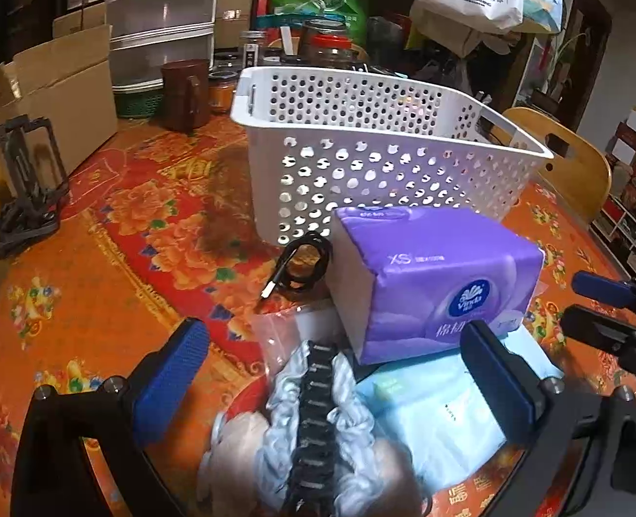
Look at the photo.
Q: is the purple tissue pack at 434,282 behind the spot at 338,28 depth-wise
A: No
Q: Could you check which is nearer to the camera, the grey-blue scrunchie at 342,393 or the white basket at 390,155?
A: The grey-blue scrunchie sits closer.
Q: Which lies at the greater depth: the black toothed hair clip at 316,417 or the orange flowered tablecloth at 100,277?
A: I think the orange flowered tablecloth.
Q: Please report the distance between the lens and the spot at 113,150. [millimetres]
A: The camera is 397 mm from the spot at 113,150.
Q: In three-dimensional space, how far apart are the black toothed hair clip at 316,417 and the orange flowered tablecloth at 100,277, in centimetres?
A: I'd say 24.2 cm.
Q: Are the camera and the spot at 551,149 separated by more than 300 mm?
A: Yes
